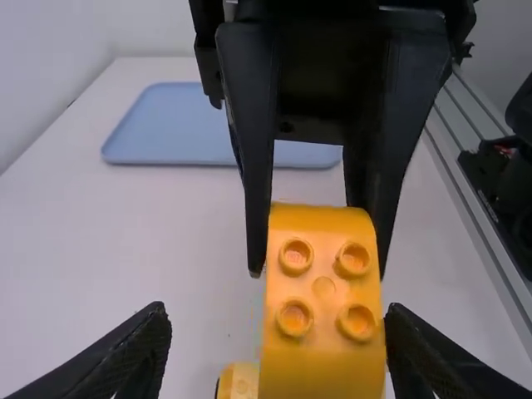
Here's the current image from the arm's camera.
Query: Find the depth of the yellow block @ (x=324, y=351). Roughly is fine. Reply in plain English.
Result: The depth is 79 mm.
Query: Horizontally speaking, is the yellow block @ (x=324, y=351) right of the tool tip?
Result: yep
